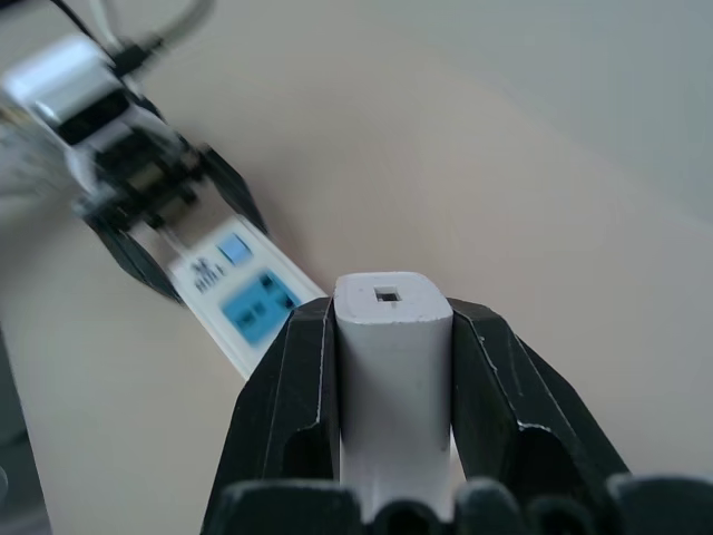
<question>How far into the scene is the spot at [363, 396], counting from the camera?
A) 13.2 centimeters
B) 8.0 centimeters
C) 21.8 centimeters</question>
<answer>B</answer>
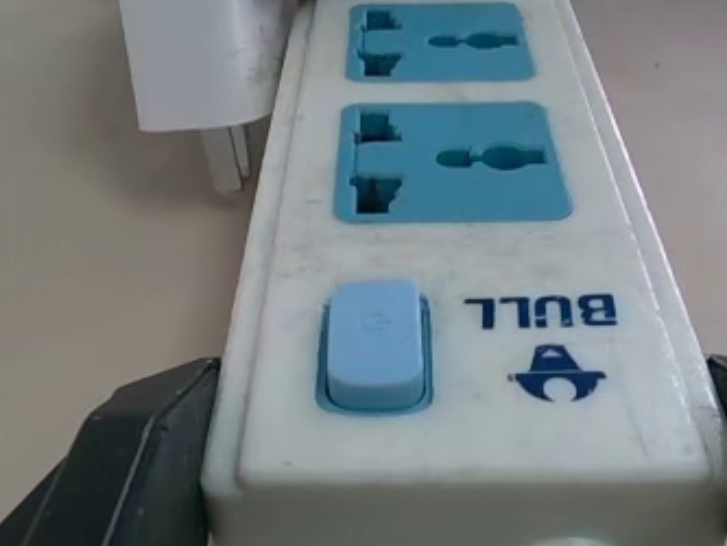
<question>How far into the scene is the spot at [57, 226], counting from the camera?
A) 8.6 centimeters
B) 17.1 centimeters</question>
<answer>B</answer>
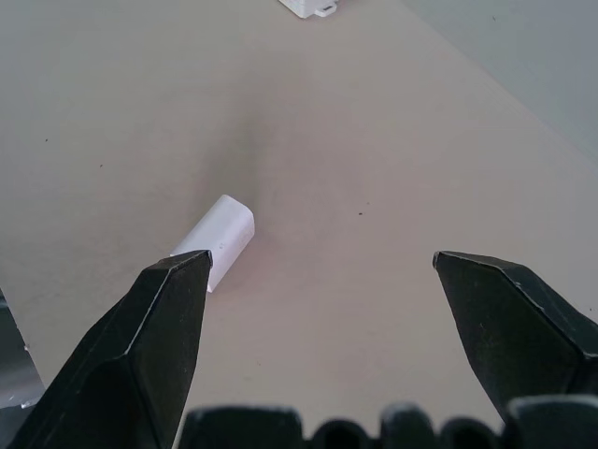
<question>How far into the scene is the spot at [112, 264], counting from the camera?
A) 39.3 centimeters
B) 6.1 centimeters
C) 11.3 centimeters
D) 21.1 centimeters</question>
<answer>D</answer>
